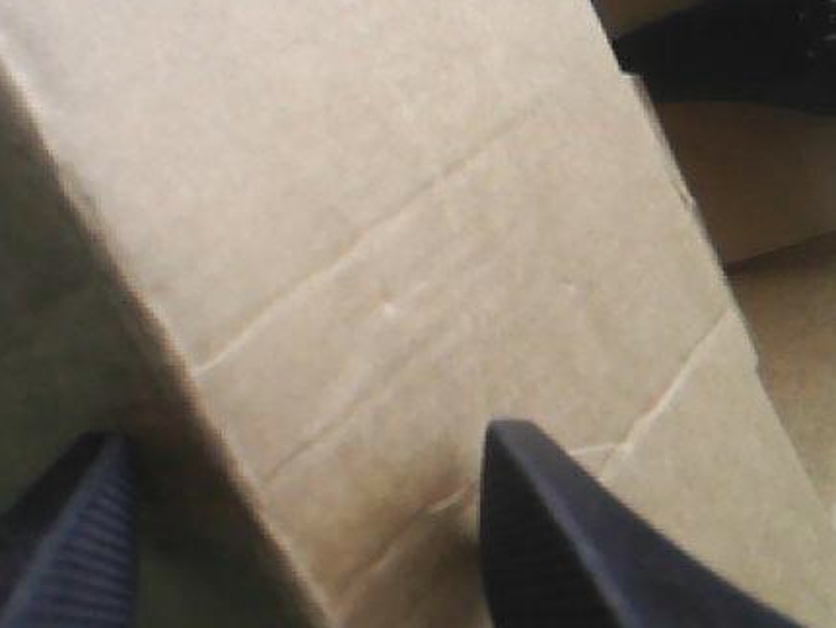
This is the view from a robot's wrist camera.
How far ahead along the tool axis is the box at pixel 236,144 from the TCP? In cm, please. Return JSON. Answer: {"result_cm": 1.5}
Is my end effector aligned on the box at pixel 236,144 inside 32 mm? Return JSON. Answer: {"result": false}
